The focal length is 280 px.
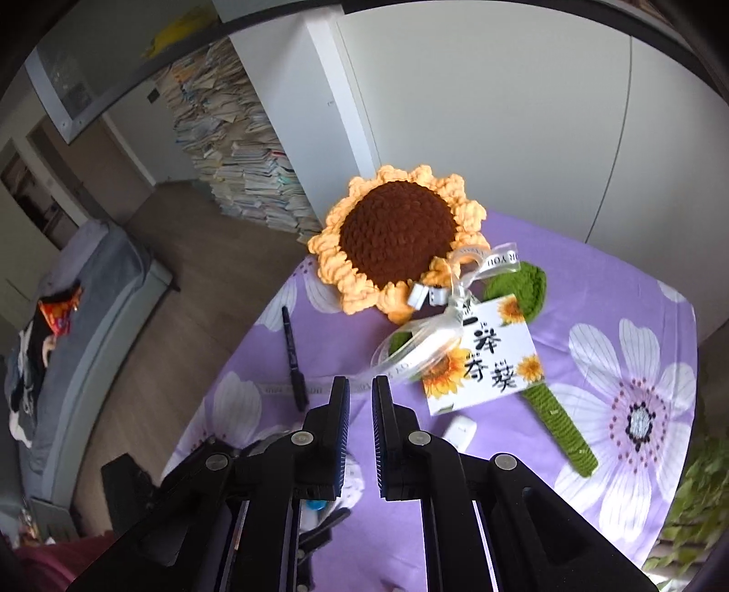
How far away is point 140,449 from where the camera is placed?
0.87 m

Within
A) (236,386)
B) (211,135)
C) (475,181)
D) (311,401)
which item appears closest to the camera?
(311,401)

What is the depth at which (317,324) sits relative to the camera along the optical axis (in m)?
0.33

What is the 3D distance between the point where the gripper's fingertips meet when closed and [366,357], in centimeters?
16.3

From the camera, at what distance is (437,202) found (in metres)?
0.28

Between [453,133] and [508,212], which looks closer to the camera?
[453,133]

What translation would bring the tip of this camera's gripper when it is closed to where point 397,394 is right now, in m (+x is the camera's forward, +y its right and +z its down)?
(0.133, 0.033, 0.044)

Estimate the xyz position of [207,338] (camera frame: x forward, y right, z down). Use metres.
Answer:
(1.058, -0.652, 0.112)

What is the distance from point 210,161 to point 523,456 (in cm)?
151.3

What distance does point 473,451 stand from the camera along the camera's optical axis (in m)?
0.22

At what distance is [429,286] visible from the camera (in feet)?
0.84

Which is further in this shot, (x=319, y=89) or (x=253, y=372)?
(x=319, y=89)

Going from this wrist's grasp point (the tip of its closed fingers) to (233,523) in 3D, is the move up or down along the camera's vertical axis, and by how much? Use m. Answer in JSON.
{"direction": "down", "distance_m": 0.018}

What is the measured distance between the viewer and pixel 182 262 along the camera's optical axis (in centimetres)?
141.7

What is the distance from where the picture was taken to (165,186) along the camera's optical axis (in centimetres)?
242.2

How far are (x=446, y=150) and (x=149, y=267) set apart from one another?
1.33 m

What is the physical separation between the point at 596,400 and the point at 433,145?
1.777 feet

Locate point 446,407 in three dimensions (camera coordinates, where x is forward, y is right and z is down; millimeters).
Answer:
(222, 72, 82)

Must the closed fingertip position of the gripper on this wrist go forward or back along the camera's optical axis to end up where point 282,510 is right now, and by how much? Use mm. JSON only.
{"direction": "back", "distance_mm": 80}

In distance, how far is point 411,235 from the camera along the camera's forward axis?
0.876 feet

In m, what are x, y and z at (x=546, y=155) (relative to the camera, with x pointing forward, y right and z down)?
(0.374, 0.337, -0.286)

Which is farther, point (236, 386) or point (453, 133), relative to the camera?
point (453, 133)

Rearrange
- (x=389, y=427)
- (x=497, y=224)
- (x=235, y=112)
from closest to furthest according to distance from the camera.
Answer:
(x=389, y=427)
(x=497, y=224)
(x=235, y=112)

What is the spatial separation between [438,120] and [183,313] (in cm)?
131.9

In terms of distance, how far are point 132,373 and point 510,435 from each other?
162.4cm

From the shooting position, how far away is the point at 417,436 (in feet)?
0.25

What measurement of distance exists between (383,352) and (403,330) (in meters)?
0.03
